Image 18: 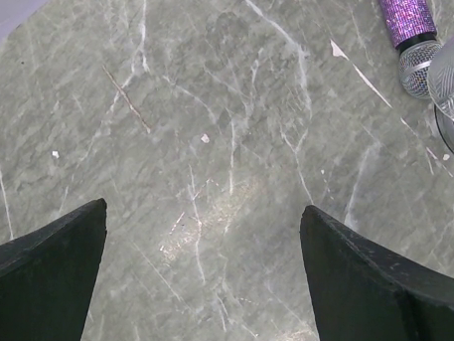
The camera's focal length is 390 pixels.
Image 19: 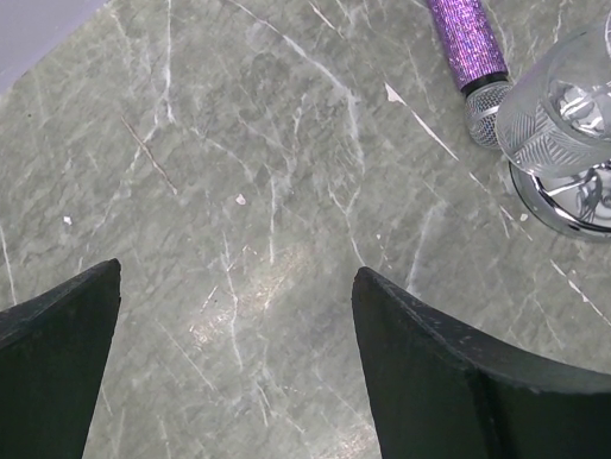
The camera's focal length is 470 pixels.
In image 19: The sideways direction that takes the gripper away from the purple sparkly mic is left.
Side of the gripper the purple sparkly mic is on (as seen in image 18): right
